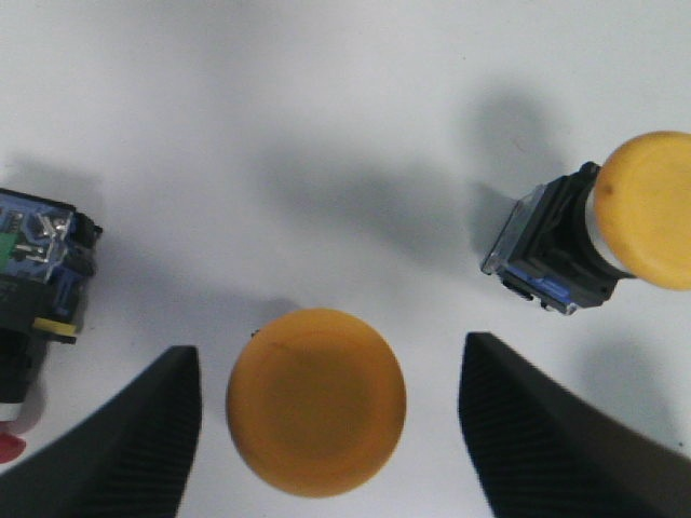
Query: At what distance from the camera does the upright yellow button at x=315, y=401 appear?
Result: 0.118 m
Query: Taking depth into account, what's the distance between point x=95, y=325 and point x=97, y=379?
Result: 0.019 m
